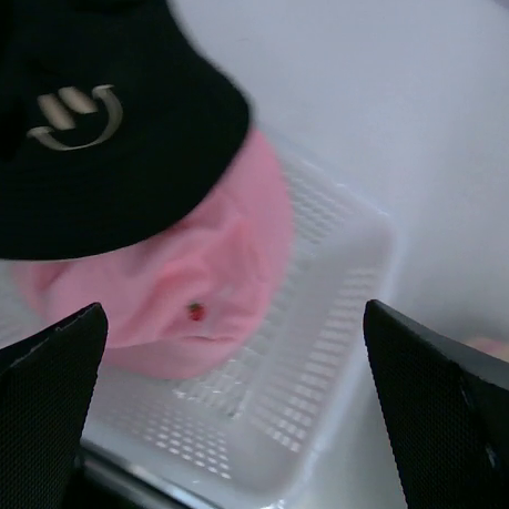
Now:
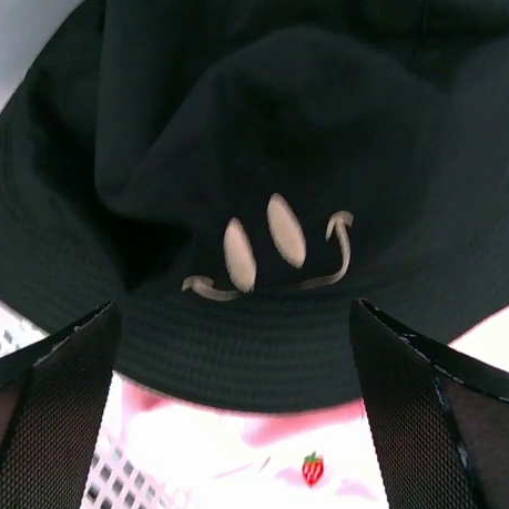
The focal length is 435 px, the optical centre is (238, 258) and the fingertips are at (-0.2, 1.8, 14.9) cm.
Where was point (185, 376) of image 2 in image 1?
[77, 236]
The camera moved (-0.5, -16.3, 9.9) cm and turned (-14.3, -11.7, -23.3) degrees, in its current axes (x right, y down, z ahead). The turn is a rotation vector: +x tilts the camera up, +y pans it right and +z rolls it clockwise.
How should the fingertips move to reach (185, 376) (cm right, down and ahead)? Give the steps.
Match in image 1: (77, 236)
Lens distortion: small
With the camera's turn undone = (77, 236) rotated by (14.3, 11.7, 23.3) degrees = (207, 84)
Parallax in y = 84 - 376 = -292 px
Pixels from centre = 84 - 258 = -174 px
Depth = (focal length * move down - pixels from centre * move ahead) / parallax = (435 * (-16.3) - (-174) * 9.9) / (-292) = (-7090.5 - (-1722.6)) / (-292) = -5367.9 / (-292) = 18.4 cm
Right of the camera = (x - centre x) * depth / focal length = (185 - 238) * 18.4 / 435 = -2.2 cm
Down from the camera = (y - centre y) * depth / focal length = (376 - 258) * 18.4 / 435 = 5.0 cm
From the fingertips = (right, down, depth) - fingertips = (-2.2, 5.0, 18.4) - (-0.2, 1.8, 14.9) = (-2.0, 3.2, 3.5) cm
Between the fingers? no
